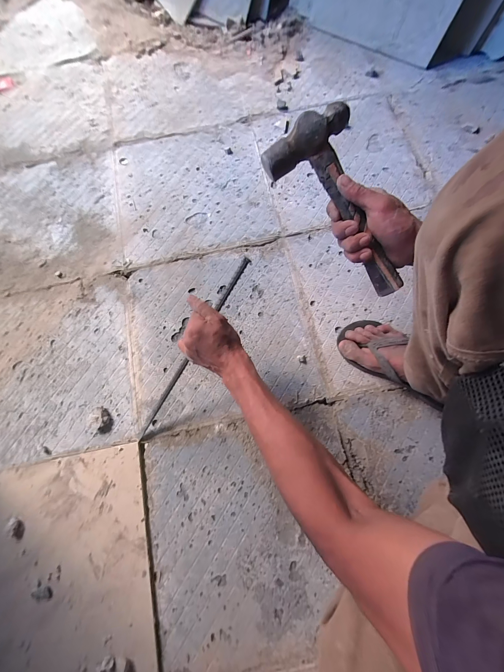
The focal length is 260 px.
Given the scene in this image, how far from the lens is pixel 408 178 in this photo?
65.7cm

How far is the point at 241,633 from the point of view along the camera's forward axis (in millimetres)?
427

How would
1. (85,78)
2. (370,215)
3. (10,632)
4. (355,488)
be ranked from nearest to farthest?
(355,488), (370,215), (10,632), (85,78)

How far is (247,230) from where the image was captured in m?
0.637

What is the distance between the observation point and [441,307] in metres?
0.193

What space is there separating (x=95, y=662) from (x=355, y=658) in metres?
0.487

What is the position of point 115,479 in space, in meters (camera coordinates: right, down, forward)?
(-0.259, 0.273, 0.488)

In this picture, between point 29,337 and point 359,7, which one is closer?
point 29,337

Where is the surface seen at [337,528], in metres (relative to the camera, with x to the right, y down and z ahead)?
(0.072, 0.163, 0.218)

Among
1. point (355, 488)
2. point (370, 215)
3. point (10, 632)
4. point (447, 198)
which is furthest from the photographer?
point (10, 632)

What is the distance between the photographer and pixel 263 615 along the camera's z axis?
433mm

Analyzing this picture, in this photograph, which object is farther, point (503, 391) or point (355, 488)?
point (355, 488)

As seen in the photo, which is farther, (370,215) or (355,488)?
(370,215)

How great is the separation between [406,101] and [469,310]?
87.9cm

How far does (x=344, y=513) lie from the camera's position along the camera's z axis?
0.233 meters

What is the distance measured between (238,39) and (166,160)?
1.608 ft

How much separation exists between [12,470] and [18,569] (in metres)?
0.165

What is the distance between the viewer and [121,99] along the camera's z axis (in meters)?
0.762

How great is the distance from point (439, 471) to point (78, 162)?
1.121m

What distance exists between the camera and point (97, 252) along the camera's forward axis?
630 millimetres

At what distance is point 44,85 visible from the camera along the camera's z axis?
77.4 cm

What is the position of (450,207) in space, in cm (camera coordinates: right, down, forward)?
(13.5, -8.8, 17.5)

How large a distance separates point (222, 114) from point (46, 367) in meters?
0.800
